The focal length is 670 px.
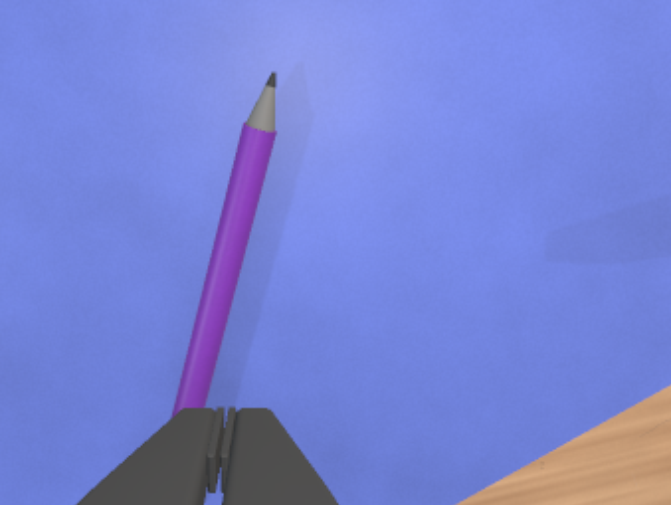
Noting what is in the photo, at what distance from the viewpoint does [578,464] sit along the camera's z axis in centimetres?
19.6

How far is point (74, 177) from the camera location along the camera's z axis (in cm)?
16.3

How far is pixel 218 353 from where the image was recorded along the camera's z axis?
0.574 feet

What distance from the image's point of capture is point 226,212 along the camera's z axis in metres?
0.160

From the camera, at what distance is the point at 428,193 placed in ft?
0.551

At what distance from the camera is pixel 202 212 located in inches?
6.59

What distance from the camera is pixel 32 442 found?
18.8 centimetres

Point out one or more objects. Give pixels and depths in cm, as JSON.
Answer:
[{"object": "pen", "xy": [228, 250], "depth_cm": 16.2}]
